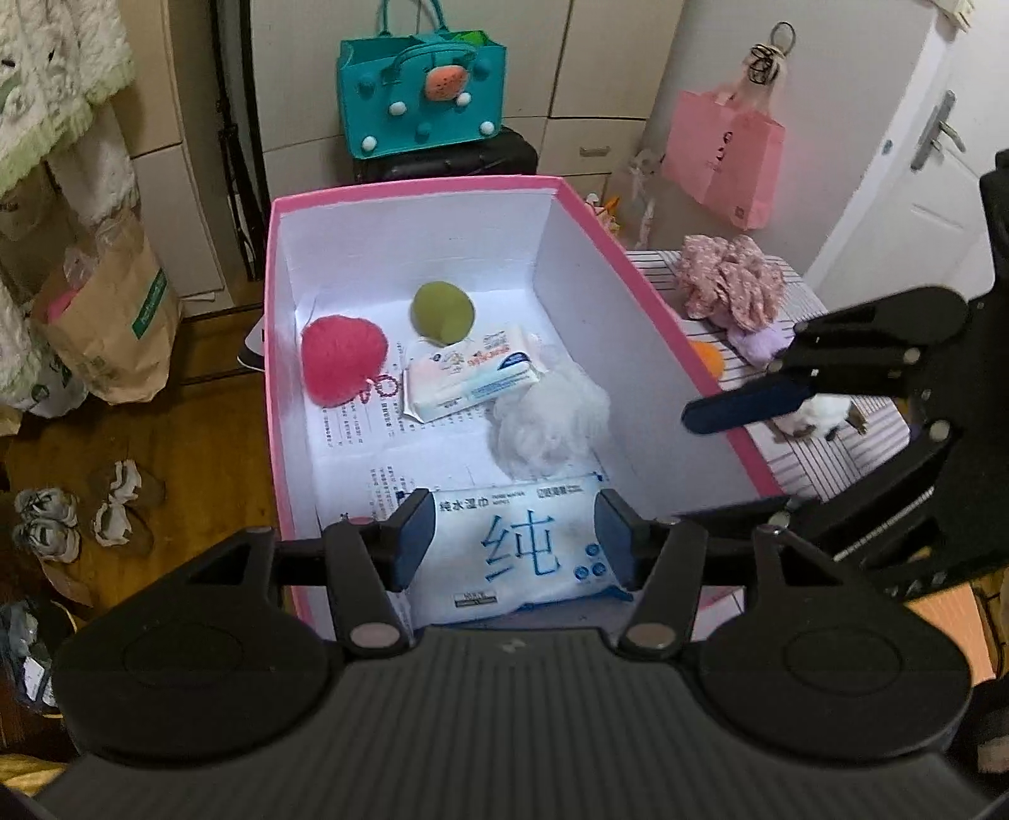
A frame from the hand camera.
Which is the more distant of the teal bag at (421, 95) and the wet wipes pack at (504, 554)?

The teal bag

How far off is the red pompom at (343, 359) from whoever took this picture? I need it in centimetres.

Roughly 27.9cm

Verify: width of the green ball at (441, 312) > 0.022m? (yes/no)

Yes

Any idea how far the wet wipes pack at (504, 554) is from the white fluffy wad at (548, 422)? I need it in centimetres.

Roughly 7.8cm

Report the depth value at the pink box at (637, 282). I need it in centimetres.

Roughly 26.3cm

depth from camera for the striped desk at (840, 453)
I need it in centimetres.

Roughly 34.8cm

